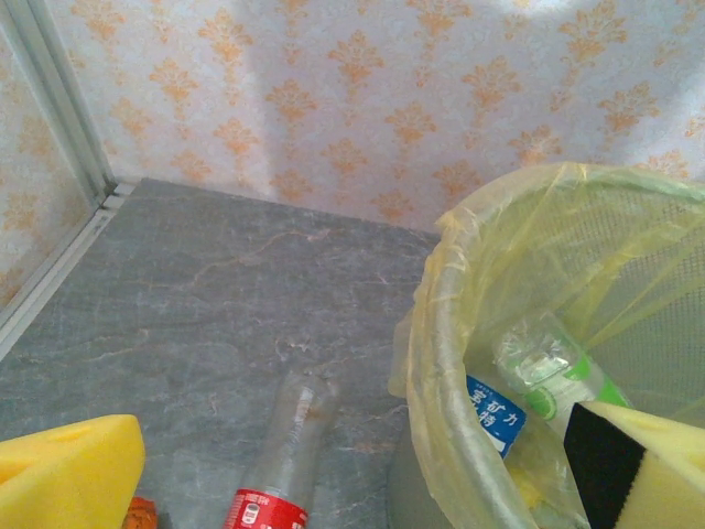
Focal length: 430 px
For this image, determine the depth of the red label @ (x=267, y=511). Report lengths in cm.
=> Somewhere near 32.2 cm.
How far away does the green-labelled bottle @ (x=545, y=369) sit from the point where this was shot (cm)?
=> Close to 31.6 cm.
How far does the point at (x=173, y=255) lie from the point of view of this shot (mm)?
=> Roughly 545 mm.
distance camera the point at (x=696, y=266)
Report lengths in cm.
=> It's 27.7 cm away.
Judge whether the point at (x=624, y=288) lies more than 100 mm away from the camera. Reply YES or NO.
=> YES
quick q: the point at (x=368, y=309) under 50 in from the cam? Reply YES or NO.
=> YES
